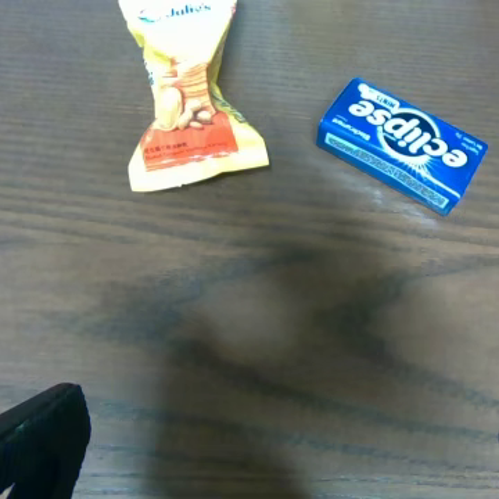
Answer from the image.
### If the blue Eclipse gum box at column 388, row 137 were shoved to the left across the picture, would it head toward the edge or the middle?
the middle

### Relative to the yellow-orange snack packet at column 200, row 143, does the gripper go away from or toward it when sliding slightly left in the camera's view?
toward

